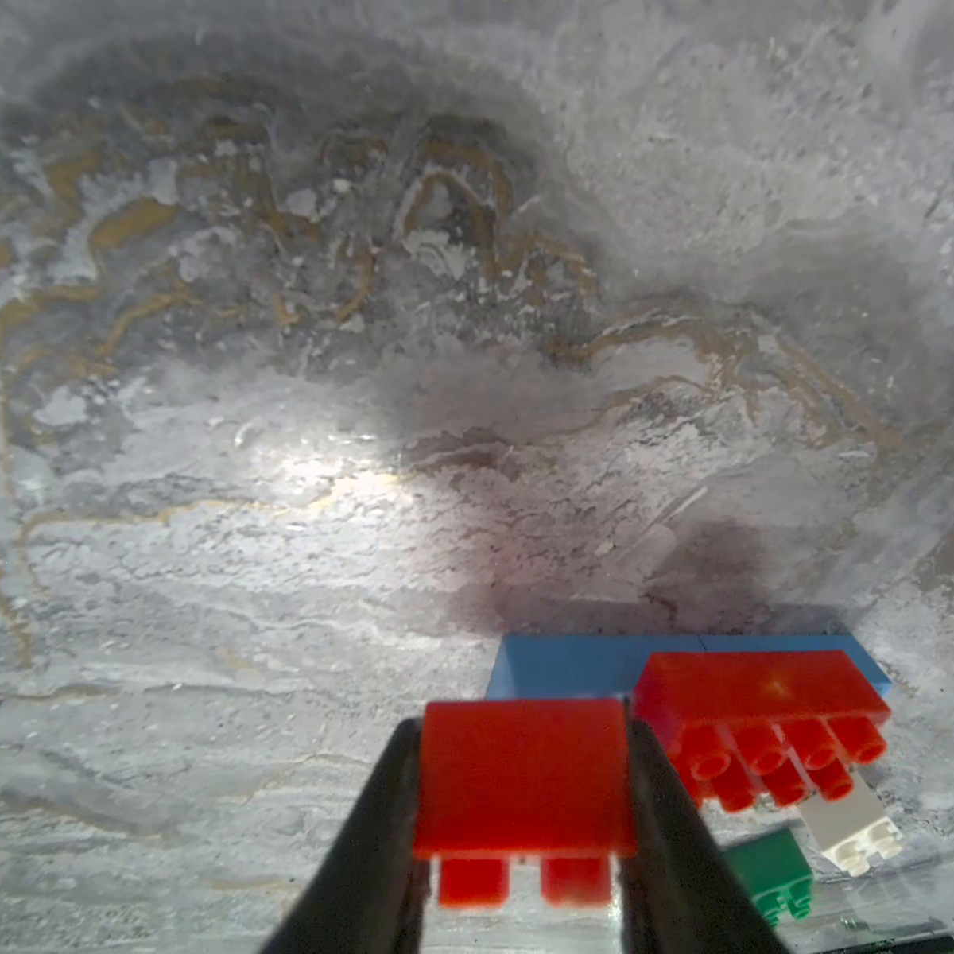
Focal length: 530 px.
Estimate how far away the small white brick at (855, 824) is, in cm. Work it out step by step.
True span ~ 3.2 cm
Edges: (817, 847), (883, 808)
Span in pixels = sqrt((883 - 817)**2 + (847 - 808)**2) = 77 px
Depth = focal length * true span / span in pixels = 530 * 3.2 / 77 = 22.0 cm
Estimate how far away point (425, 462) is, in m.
0.117
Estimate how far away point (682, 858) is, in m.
0.065
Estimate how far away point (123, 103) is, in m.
0.078
